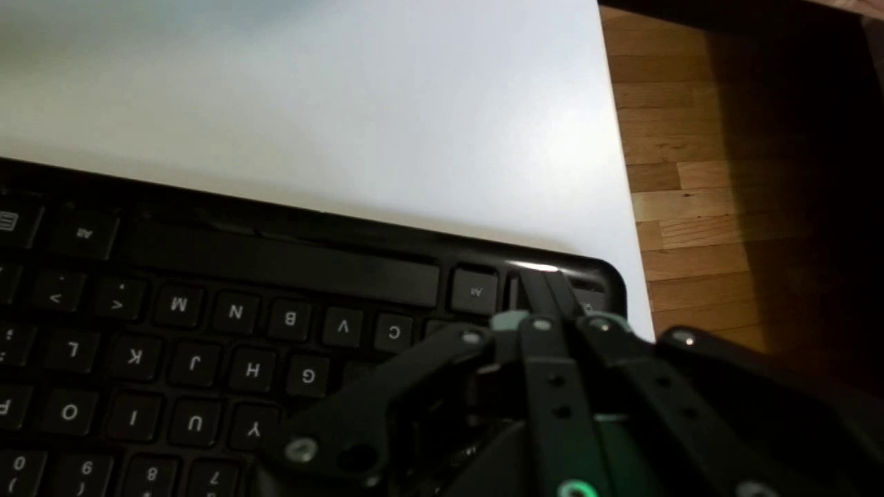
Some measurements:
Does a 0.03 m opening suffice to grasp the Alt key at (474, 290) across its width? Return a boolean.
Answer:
True
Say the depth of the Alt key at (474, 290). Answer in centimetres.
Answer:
Roughly 20.3 cm.
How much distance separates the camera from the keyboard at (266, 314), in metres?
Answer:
Maybe 0.186 m.
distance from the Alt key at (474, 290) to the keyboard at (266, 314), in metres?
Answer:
Roughly 0.080 m.
